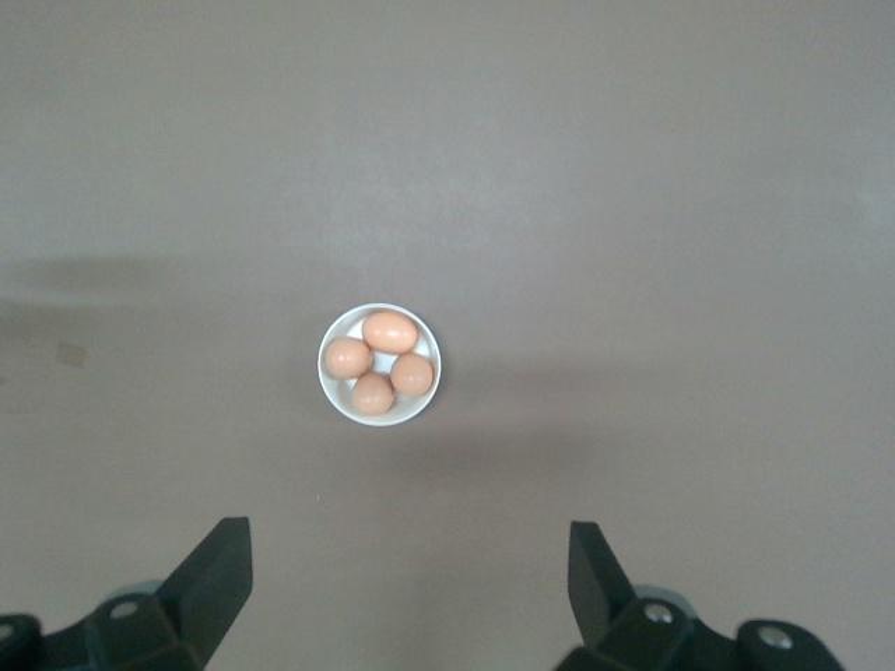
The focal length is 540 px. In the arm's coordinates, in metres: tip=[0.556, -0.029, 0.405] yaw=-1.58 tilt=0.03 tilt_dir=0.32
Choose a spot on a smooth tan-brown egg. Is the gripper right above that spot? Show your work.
Smooth tan-brown egg: at (411, 369)
Spot straight below the gripper: (440, 364)
Error right in the image ≈ -0.027 m
Error up in the image ≈ -0.003 m
Image right, in the arm's axes = (cos(yaw), sin(yaw)) = (cos(-1.58), sin(-1.58)) = (-0.009, -1.000)
Image up, in the arm's axes = (-sin(yaw), cos(yaw)) = (1.000, -0.009)
Move = error right · image right + error up · image up = -0.027 · (-0.009, -1.000) + (-0.003) · (1.000, -0.009) = (-0.003, 0.027) m
New position = tip + move = (0.556, -0.029) + (-0.003, 0.027) = (0.553, -0.002) m
Length of the move = √((-0.003)² + 0.027²) = 0.027 m
Lined up (within 0.02 m)? 0.027 ≥ 0.02, so no
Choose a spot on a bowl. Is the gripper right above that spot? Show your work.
Bowl: at (409, 406)
Spot straight below the gripper: (440, 364)
Error right in the image ≈ -0.032 m
Error up in the image ≈ -0.041 m
Image right, in the arm's axes = (cos(yaw), sin(yaw)) = (cos(-1.58), sin(-1.58)) = (-0.009, -1.000)
Image up, in the arm's axes = (-sin(yaw), cos(yaw)) = (1.000, -0.009)
Move = error right · image right + error up · image up = -0.032 · (-0.009, -1.000) + (-0.041) · (1.000, -0.009) = (-0.041, 0.032) m
New position = tip + move = (0.556, -0.029) + (-0.041, 0.032) = (0.515, 0.003) m
Length of the move = √((-0.041)² + 0.032²) = 0.052 m
Lined up (within 0.02 m)? 0.052 ≥ 0.02, so no
